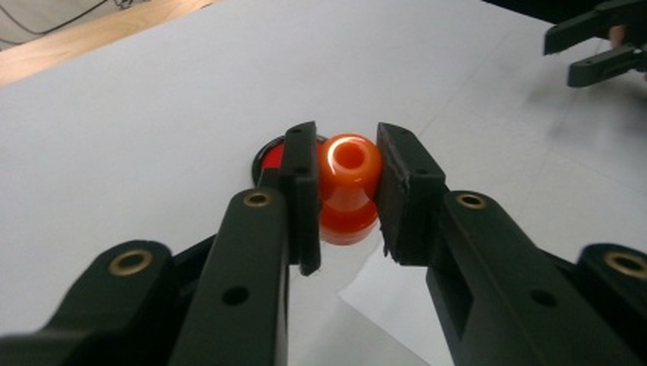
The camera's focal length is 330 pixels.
The straight-line distance between the small orange knob-shaped stamp at (348,186) and pixel (185,162) is 18 cm.
The nearer to the camera, of pixel (43,179) and the small orange knob-shaped stamp at (348,186), is the small orange knob-shaped stamp at (348,186).
A string stretched from pixel (43,179) to pixel (260,284) would measure 24 cm.
In this image, the depth of pixel (185,162) is roughly 24 cm.
Of pixel (72,104) and pixel (251,183), the one sitting further away is pixel (72,104).
